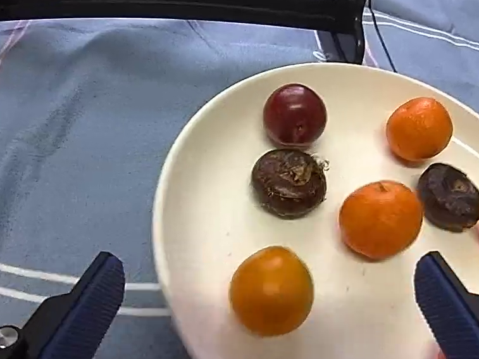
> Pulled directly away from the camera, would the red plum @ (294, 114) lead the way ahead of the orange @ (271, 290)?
Yes.
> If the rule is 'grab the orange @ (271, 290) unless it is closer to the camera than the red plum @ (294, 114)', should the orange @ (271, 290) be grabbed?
No.
